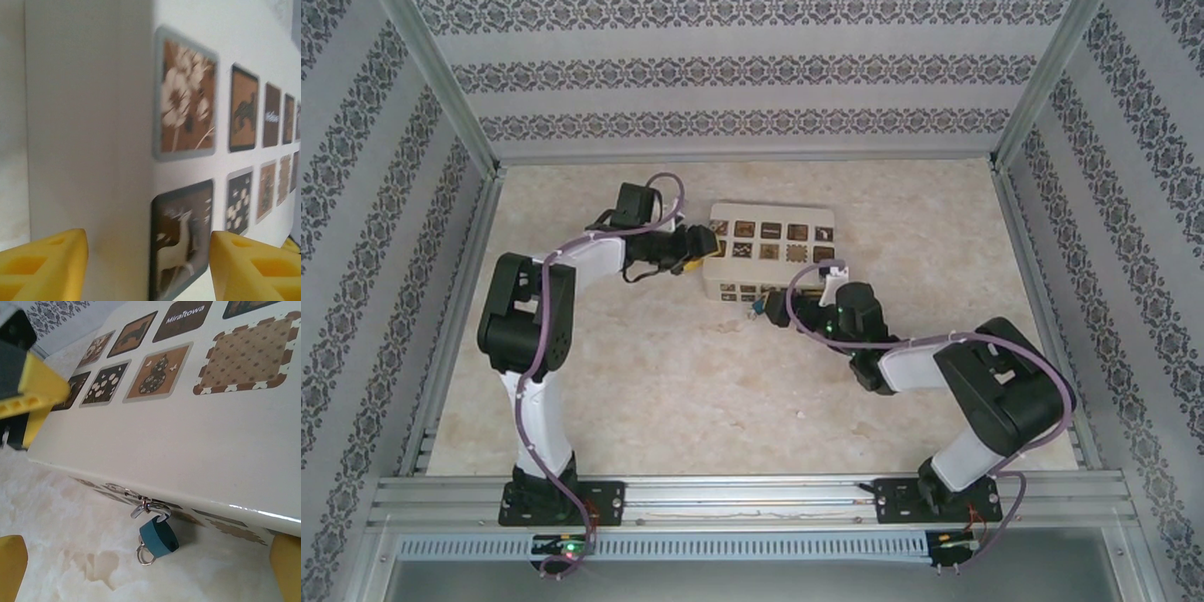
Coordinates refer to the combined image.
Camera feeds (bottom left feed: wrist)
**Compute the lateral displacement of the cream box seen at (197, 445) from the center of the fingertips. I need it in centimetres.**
Right: 1.9 cm

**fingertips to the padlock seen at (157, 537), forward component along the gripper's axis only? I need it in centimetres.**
5.3 cm

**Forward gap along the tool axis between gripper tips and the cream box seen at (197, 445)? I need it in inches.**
0.8 in

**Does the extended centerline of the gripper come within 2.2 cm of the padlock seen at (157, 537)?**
Nope

